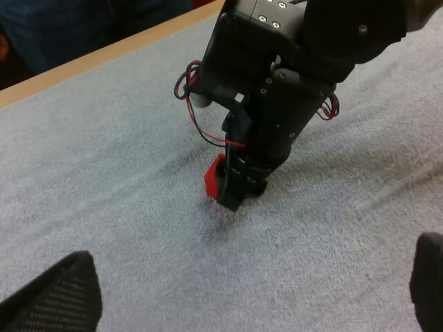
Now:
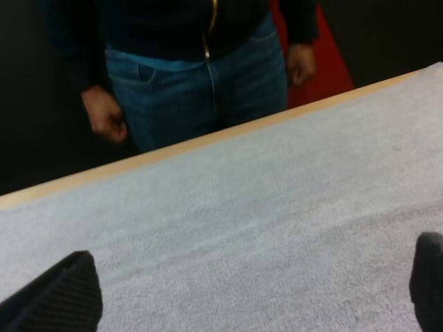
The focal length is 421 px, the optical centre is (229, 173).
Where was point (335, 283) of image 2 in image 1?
[256, 215]
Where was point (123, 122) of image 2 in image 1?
[2, 36]
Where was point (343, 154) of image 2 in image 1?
hidden
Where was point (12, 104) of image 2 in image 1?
out of view
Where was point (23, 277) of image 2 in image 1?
out of view
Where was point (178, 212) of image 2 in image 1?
[89, 150]
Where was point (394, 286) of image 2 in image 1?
[309, 211]
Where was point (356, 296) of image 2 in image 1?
[276, 225]
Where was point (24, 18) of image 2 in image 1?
out of view
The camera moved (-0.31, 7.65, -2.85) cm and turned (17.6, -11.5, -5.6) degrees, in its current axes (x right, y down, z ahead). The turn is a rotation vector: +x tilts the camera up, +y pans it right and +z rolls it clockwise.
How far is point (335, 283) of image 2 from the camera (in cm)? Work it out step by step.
Same point in image 1: (256, 215)
Lens distortion: small
Without the rotation = (256, 215) rotated by (-17.6, 11.5, 5.6) degrees = (338, 366)
Shift in y = 366 - 283 = 83 px
Pixels from centre = 366 - 173 = 193 px
Depth = (focal length * move down - pixels from centre * move ahead) / shift = (421 * 7.65 - 193 * (-2.85)) / 83 = (3220.65 - (-550.05)) / 83 = 3770.7 / 83 = 45.4 cm
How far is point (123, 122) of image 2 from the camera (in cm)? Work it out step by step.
Same point in image 1: (2, 36)
Lens distortion: small
Without the rotation = (2, 36) rotated by (-17.6, 11.5, 5.6) degrees = (117, 160)
Shift in y = 160 - 122 = 38 px
Pixels from centre = 160 - 173 = -13 px
Depth = (focal length * move down - pixels from centre * move ahead) / shift = (421 * 7.65 - (-13) * (-2.85)) / 38 = (3220.65 - 37.05) / 38 = 3183.6 / 38 = 83.8 cm
